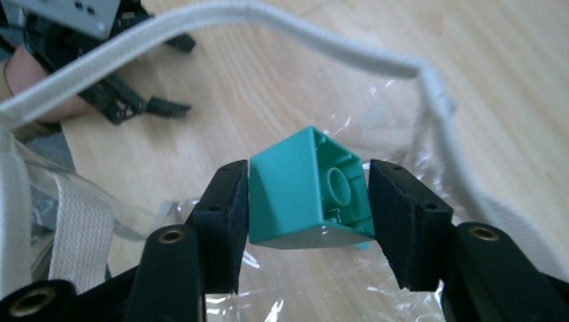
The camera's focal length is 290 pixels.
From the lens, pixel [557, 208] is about 265 millimeters away.
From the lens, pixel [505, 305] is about 48 millimeters away.
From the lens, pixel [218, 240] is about 72 millimeters away.
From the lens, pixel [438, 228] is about 70 millimeters away.
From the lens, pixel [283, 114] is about 304 millimeters away.
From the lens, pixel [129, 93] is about 258 millimeters away.
